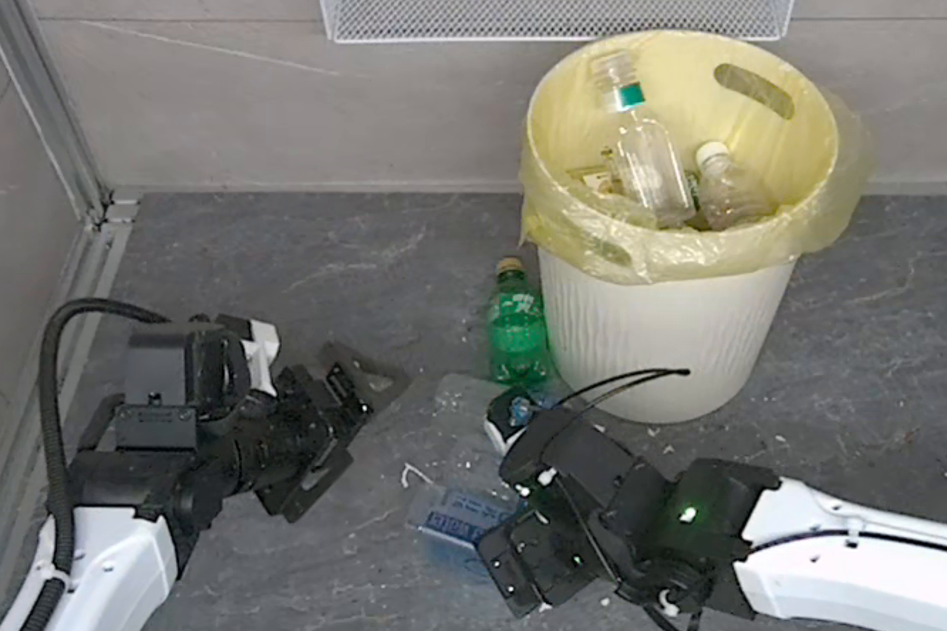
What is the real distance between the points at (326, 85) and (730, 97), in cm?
45.1
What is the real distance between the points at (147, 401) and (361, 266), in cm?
53.7
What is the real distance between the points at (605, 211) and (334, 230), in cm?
49.2
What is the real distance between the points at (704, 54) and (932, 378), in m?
0.415
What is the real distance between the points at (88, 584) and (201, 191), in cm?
78.6
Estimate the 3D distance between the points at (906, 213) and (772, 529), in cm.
75.2
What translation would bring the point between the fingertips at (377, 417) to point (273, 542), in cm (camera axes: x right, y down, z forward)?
-11.4, 13.0, 12.1
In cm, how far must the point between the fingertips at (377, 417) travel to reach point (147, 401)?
22.3
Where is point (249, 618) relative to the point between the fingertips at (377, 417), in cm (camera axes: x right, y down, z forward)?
-12.4, 18.7, 7.9
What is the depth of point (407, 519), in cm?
91.4
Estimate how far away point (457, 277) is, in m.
1.149
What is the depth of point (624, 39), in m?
0.961
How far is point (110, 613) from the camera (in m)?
0.519
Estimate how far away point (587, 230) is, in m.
0.800
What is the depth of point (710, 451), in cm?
101.9
